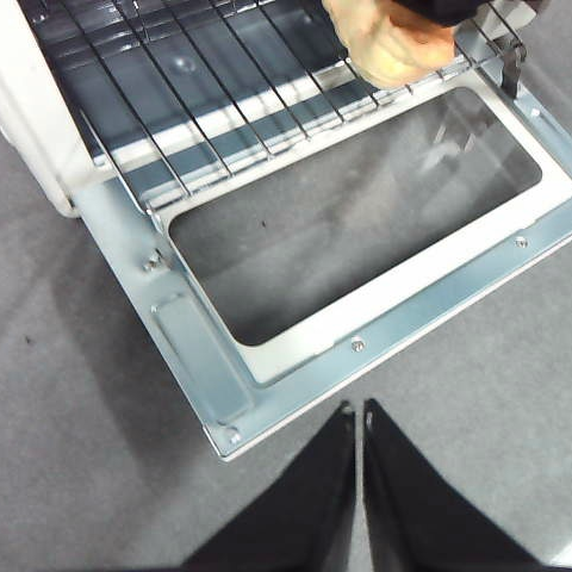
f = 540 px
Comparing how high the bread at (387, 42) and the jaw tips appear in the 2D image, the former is higher.
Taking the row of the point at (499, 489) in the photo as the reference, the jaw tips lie above it.
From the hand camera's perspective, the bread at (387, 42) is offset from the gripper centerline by 9 cm up.
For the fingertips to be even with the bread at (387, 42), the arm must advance 20 cm.
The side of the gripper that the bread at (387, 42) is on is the right.
